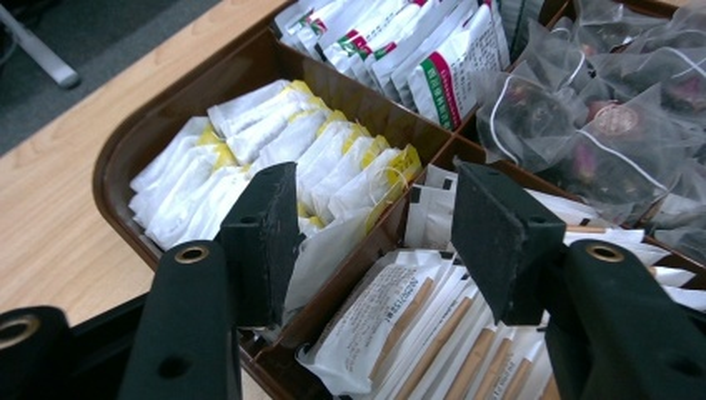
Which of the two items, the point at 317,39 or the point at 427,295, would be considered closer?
the point at 427,295

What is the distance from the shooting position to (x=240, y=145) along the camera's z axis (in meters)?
0.199

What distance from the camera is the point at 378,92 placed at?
181 mm

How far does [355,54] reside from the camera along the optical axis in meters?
0.186

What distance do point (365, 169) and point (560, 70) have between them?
10.1 centimetres

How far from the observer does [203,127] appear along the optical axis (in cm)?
20.1

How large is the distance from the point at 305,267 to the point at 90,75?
5.295 feet

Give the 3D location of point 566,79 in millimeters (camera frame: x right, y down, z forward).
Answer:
(99, -56, 167)

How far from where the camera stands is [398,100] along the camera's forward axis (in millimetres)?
179

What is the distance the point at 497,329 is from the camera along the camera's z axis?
0.403 feet

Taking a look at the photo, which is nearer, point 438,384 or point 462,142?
point 438,384

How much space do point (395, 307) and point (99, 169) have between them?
14.2 centimetres

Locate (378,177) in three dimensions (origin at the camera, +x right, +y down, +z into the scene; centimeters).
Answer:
(1.2, -1.1, 17.4)

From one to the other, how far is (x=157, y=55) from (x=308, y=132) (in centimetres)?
18.9

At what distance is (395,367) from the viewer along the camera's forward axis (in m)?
0.122

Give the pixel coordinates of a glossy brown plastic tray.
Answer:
(125, 159)

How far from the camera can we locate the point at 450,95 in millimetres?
180

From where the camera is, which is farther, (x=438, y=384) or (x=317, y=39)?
(x=317, y=39)

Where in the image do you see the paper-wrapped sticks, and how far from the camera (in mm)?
[417, 334], 128 mm
